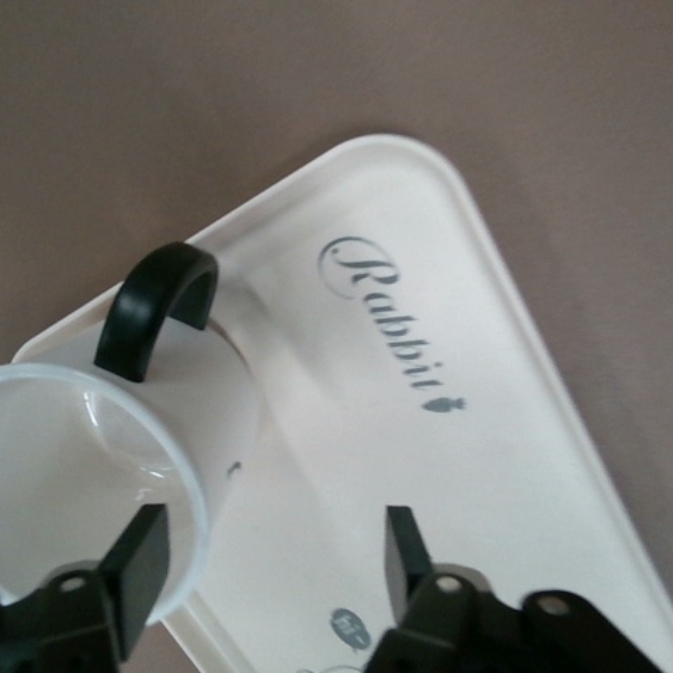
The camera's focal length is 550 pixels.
From the fingertips, how far forward (along the gripper axis) is the tray at x=472, y=420? Measure in cm. Reply in plain English.
Answer:
Ignoring sideways offset, the tray at x=472, y=420 is ahead of the fingertips along the approach axis by 6.7 centimetres.
am i left of the cup at x=89, y=462
Answer:
no
if the hand moves 20 centimetres straight ahead, does it still fall short of the cup at x=89, y=462
Answer:
no
is the tray at x=472, y=420 left of the jaws
Answer:
no
Before grasping, in my camera's picture, do I need to go up or down to point straight at the tray at x=472, y=420? Reply in plain English.
Answer:
To line up on the tray at x=472, y=420, the camera view shows the gripper should go up.
